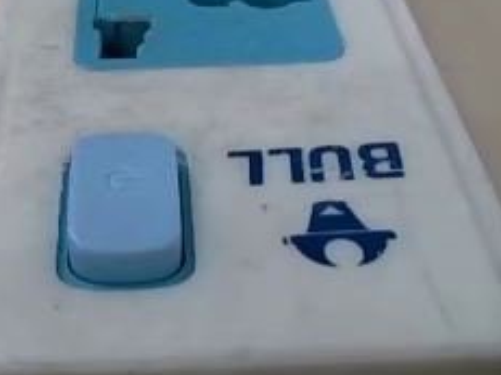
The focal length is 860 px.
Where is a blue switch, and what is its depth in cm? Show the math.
Location: (122, 213)
Edge pixels: (63, 209), (183, 209)
Size in pixels = 183 - 63 = 120 px
Actual size ≈ 1.1 cm
Distance from the camera = focal length · actual size / size in pixels = 860 · 1.1 / 120 = 7.9 cm
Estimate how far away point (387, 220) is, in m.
0.080
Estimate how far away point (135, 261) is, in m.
0.074
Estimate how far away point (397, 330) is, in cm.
7.0
